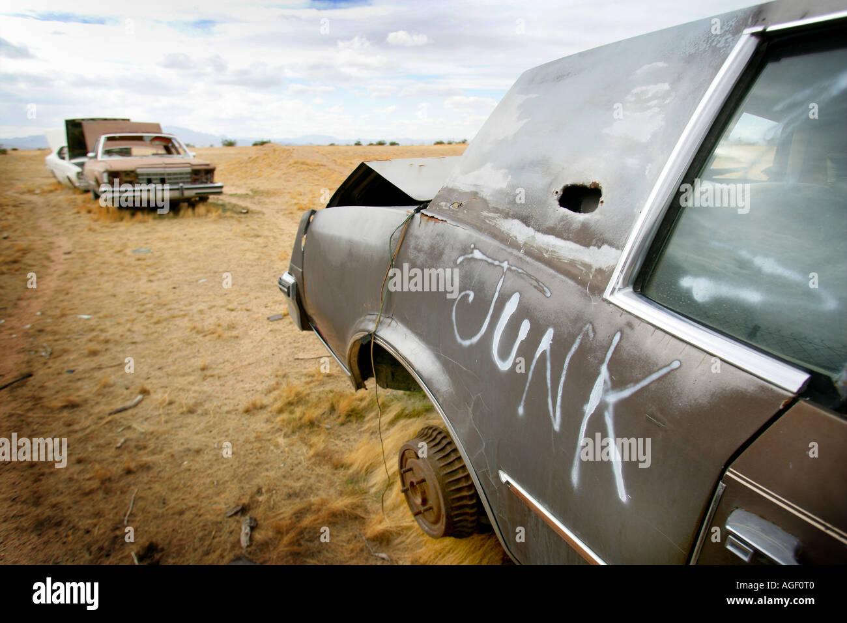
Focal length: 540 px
Tell me how far into the scene the chrome window trim at (657, 217) sits, measured from the camera. [centimetres] 73.6 centimeters.
the wheel arch at (425, 380) vs the spot at pixel (779, 407), which is further away The wheel arch at (425, 380).
is the camera less than 100 centimeters away from the spot at pixel (142, 467)
(Y/N) N.
